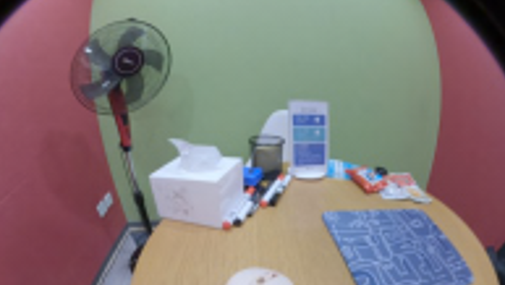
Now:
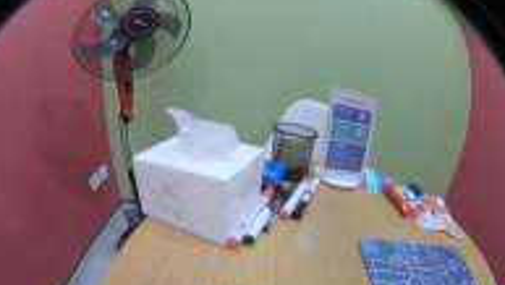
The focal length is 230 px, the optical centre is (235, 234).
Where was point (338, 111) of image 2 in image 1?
[297, 119]
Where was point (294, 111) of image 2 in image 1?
[272, 121]
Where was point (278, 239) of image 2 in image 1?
[260, 220]
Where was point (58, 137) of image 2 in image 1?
[65, 169]
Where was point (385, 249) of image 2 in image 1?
[346, 217]
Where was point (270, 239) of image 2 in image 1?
[254, 221]
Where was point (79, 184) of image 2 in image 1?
[88, 211]
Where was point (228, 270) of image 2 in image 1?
[226, 243]
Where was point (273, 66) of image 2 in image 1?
[249, 84]
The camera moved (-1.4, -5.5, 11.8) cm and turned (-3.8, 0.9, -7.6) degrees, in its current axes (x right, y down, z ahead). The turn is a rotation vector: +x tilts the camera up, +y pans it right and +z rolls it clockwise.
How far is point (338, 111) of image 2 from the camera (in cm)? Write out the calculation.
Same point in image 1: (297, 119)
Lens distortion: too large to triangulate
Depth ~ 34.3 cm
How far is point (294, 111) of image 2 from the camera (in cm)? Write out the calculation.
Same point in image 1: (272, 121)
Lens distortion: too large to triangulate
Depth ~ 86.6 cm
